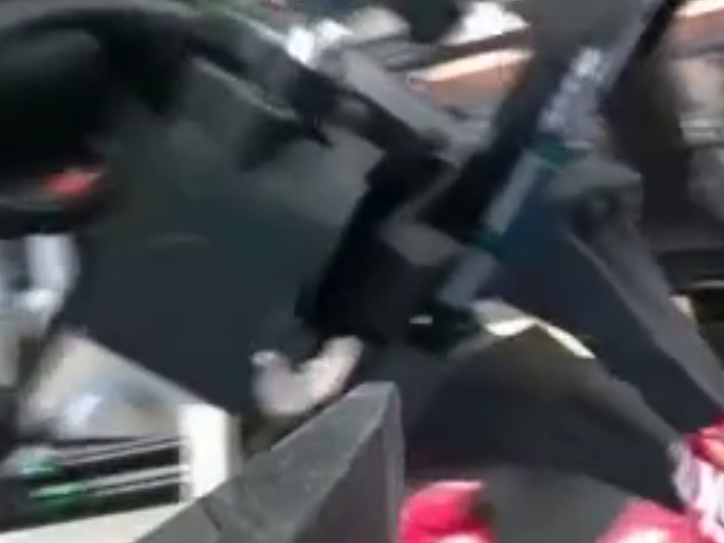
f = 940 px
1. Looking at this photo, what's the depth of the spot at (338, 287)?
About 20.1 centimetres.
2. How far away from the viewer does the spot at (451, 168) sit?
Looks like 19.7 centimetres.
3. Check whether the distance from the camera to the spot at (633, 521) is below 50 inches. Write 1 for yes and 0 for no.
1
